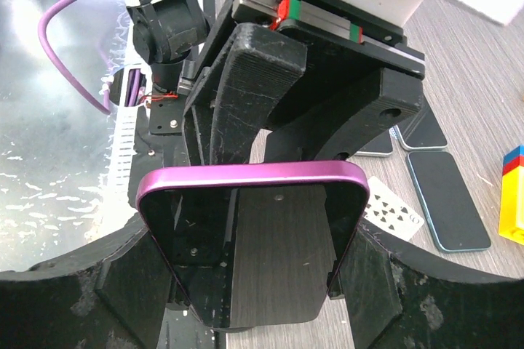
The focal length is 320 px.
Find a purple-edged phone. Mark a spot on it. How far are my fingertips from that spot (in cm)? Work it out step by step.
Where the fingertips would meet: at (256, 211), depth ≈ 14.9 cm
Purple-edged phone: at (251, 223), depth ≈ 10.3 cm
Forward = object depth − fingertip depth = 10.3 − 14.9 = -4.6 cm
Right of the fingertips ≈ -0.1 cm
Down from the fingertips ≈ -0.1 cm
Total distance = √(forward² + right² + down²) = √((-4.6)² + (-0.1)² + (-0.1)²) = 4.6 cm
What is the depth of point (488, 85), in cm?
54.0
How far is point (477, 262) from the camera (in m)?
0.385
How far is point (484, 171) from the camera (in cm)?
45.2
